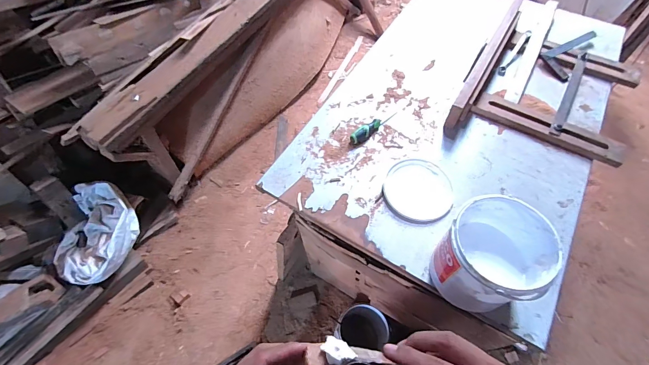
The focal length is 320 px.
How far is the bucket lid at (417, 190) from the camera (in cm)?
83.3
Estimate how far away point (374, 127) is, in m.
0.935
